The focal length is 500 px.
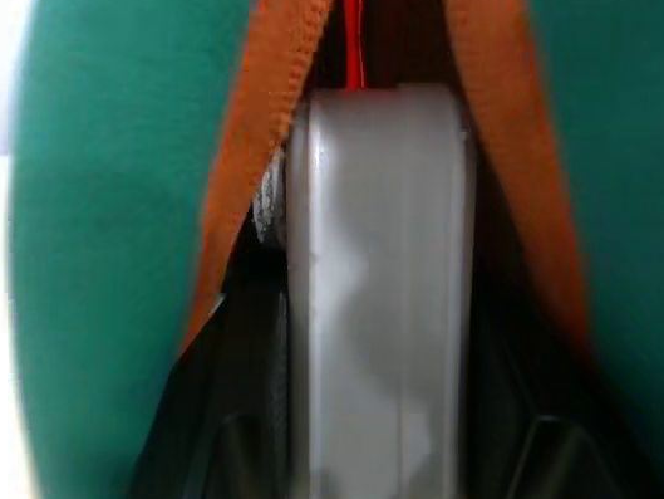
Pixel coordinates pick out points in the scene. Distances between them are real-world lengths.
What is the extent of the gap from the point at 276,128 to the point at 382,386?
4.1 centimetres

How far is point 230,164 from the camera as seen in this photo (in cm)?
6.7

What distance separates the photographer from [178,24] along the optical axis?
0.196ft

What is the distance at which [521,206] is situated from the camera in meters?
0.066

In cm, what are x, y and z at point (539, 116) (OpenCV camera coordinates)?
(2.6, -1.7, 6.2)

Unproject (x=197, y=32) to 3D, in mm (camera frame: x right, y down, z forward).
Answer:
(-17, -27, 60)

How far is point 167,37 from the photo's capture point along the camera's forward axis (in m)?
0.060

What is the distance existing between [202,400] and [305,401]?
0.017 metres

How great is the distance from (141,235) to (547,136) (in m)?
0.055

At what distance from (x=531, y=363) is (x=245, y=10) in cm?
5.9

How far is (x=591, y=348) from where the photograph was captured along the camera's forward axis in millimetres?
66

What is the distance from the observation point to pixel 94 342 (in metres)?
0.069

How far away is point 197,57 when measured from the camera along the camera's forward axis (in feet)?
0.203

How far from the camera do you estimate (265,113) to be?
0.219 feet

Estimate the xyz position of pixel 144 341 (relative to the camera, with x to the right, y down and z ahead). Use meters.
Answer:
(-0.026, 0.013, 0.070)

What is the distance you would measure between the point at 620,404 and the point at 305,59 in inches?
2.47

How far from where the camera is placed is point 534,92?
0.062 meters
